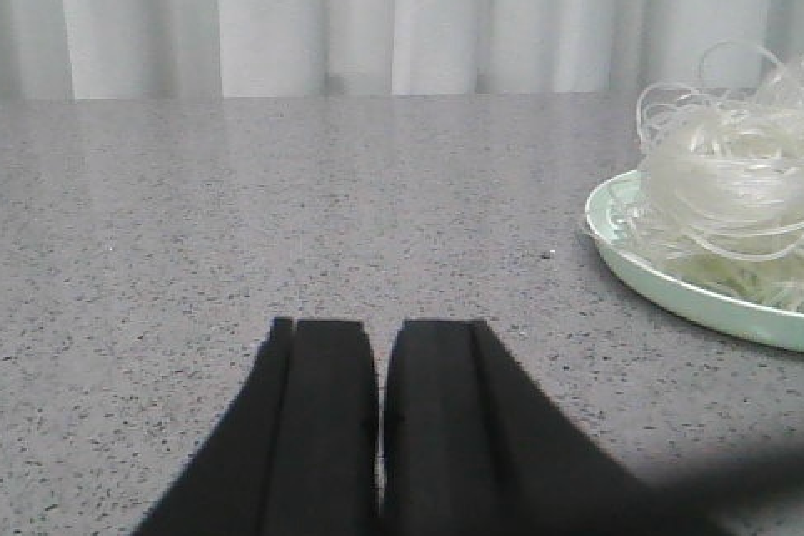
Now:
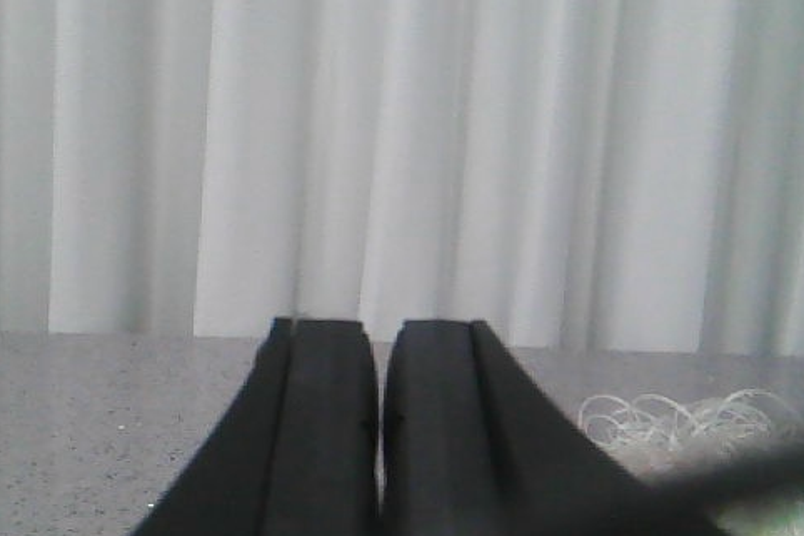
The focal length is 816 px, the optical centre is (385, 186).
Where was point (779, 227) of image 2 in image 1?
out of view
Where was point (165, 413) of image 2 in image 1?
[197, 156]
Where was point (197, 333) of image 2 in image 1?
[226, 93]
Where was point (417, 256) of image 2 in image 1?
[453, 1]
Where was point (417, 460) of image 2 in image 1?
on the gripper
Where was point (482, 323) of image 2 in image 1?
on the gripper
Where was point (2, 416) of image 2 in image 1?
[30, 163]
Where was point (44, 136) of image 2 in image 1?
out of view
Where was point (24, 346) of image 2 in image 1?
[49, 113]
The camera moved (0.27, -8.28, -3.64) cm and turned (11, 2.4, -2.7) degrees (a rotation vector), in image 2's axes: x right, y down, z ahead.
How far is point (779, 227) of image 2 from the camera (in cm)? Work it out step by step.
Match in image 1: out of view, so can't triangulate
Depth ≈ 78.2 cm
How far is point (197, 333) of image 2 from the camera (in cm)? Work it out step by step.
Match in image 1: (226, 93)
Lens distortion: small
Corrected for the turn = (226, 93) rotated by (-11, -2.4, 2.7) degrees = (192, 242)
Parallax in y = 242 − 333 = -91 px
Pixels from centre = 242 − 186 = 56 px
Depth = (focal length × move down − pixels from centre × move ahead) ÷ parallax = (816 × (-8.28) − 56 × (-3.64)) ÷ (-91) = (-6756.48 − (-203.84)) ÷ (-91) = -6552.64 ÷ (-91) = 72.0 cm
